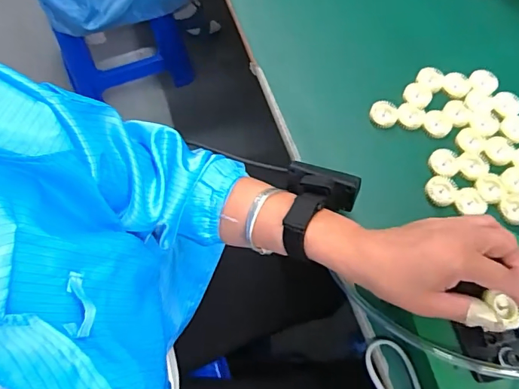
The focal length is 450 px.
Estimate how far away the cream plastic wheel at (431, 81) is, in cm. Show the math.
Edges: (417, 73), (442, 85)
True span ≈ 3.4 cm
Span in pixels = √((442 - 417)² + (85 - 73)²) = 28 px
Distance = focal length · true span / span in pixels = 450 · 3.4 / 28 = 54.6 cm
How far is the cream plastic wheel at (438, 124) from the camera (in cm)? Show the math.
Edges: (422, 125), (452, 124)
True span ≈ 3.5 cm
Span in pixels = √((452 - 422)² + (125 - 124)²) = 30 px
Distance = focal length · true span / span in pixels = 450 · 3.5 / 30 = 52.5 cm
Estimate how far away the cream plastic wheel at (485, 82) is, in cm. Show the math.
Edges: (469, 82), (498, 82)
True span ≈ 3.6 cm
Span in pixels = 498 - 469 = 29 px
Distance = focal length · true span / span in pixels = 450 · 3.6 / 29 = 55.9 cm
